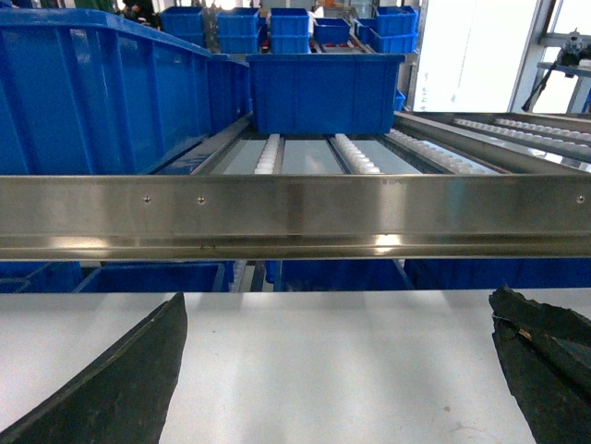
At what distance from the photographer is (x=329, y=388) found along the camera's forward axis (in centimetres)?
37.3

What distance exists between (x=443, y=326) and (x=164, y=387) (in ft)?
1.368

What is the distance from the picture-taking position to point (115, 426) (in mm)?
74

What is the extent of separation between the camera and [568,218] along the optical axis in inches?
16.20

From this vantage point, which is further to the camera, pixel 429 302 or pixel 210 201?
pixel 429 302

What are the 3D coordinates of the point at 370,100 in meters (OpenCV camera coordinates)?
(0.152, -0.298, 0.850)

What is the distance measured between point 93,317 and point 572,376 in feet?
1.632

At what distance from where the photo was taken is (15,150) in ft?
1.249

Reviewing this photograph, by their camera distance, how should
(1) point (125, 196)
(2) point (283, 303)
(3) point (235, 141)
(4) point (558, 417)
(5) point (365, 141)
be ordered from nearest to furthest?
(4) point (558, 417), (1) point (125, 196), (2) point (283, 303), (3) point (235, 141), (5) point (365, 141)

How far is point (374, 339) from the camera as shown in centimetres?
42.9

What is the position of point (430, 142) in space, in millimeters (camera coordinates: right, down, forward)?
(295, -206, 870)

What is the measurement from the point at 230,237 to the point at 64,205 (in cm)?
17.1

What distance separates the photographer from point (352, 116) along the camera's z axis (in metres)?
0.864

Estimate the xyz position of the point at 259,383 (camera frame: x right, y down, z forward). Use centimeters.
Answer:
(-4.4, 15.3, 37.7)

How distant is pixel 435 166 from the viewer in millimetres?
636

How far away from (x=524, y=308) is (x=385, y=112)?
2.753ft

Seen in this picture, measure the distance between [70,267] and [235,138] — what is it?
695mm

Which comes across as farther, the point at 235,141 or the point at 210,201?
the point at 235,141

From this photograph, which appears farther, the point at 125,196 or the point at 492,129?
the point at 492,129

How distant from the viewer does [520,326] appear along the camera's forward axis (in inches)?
3.52

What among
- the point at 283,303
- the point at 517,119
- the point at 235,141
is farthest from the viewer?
the point at 517,119

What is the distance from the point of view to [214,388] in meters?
0.370

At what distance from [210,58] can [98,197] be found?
0.469 metres
